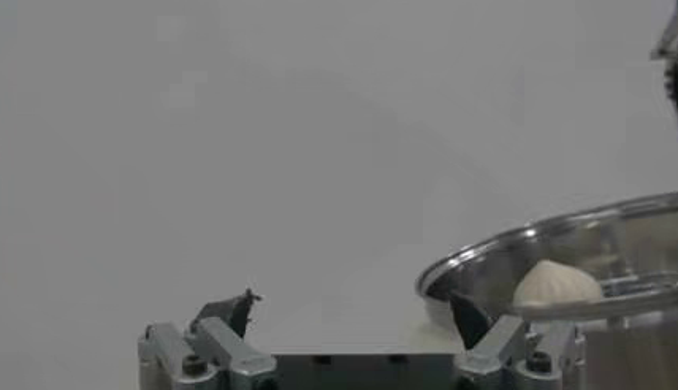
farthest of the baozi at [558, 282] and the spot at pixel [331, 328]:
The spot at pixel [331, 328].
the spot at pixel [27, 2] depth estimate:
607 millimetres.
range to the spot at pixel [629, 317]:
287 millimetres.
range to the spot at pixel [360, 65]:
672 millimetres.
